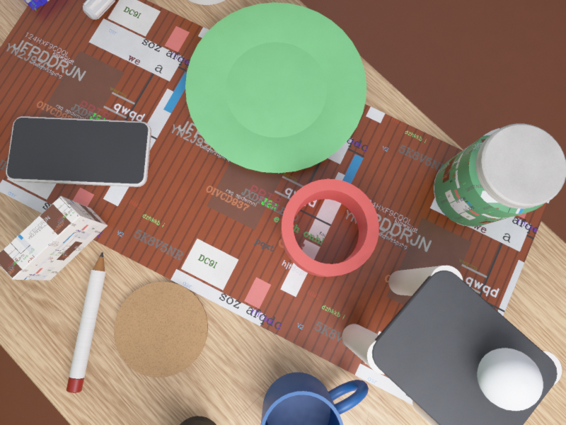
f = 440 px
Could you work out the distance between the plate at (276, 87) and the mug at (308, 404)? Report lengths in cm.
Best guess: 35.6 centimetres.
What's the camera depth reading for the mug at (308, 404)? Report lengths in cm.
The camera is 45.9 centimetres from the mug at (308, 404).
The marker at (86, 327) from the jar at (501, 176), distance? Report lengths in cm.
roughly 43.4 centimetres
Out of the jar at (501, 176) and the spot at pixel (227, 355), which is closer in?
The jar at (501, 176) sits closer.
